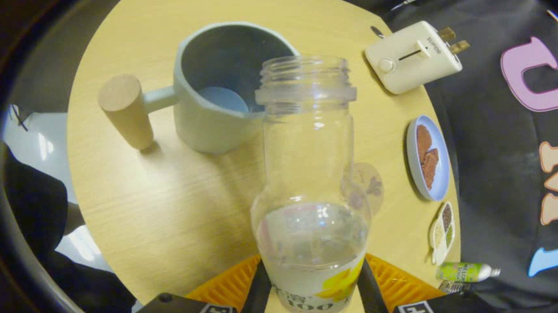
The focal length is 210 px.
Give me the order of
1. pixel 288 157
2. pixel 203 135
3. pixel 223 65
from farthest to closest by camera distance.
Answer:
pixel 223 65
pixel 203 135
pixel 288 157

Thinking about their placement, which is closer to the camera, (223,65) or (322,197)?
(322,197)

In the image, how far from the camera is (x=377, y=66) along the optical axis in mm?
347

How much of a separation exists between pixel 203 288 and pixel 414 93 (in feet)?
1.919

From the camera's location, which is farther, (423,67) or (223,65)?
(423,67)

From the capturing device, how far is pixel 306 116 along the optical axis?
0.262 ft

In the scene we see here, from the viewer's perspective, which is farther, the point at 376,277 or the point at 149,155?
the point at 149,155

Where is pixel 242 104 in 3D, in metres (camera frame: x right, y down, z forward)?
(-0.040, -0.064, 0.217)

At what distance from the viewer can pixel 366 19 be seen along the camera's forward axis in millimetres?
454

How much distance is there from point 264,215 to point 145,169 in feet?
0.439

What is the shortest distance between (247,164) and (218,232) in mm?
80

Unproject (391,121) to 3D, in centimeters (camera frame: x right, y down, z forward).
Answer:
(20.3, -8.0, 34.7)

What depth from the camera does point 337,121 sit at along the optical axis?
0.082m

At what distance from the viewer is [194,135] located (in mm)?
145

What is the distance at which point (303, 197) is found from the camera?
0.291 ft

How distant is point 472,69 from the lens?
457 millimetres

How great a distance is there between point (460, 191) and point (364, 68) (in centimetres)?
67.5

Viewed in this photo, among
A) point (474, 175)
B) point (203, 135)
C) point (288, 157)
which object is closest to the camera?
point (288, 157)

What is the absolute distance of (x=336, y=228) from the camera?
0.282ft

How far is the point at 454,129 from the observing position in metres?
0.597

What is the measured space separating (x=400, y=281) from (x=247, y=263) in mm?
98

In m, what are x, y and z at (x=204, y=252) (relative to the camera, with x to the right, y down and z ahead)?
(-0.071, 0.095, 0.165)

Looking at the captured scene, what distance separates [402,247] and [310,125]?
340 millimetres
